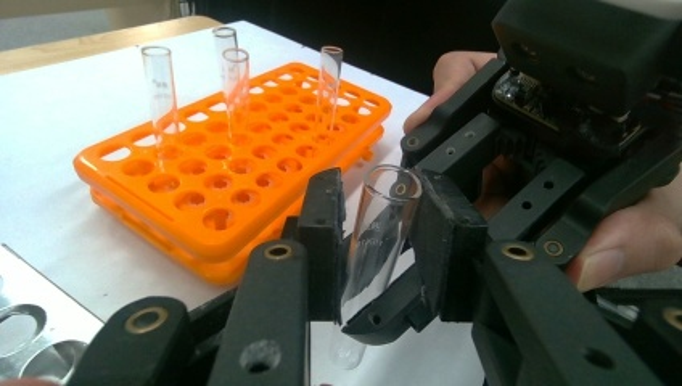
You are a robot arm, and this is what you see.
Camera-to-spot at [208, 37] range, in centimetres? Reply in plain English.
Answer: Looks like 50.5 centimeters.
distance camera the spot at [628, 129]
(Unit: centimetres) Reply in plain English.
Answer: 10.5 centimeters.
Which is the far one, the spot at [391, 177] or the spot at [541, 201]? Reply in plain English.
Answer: Probably the spot at [541, 201].
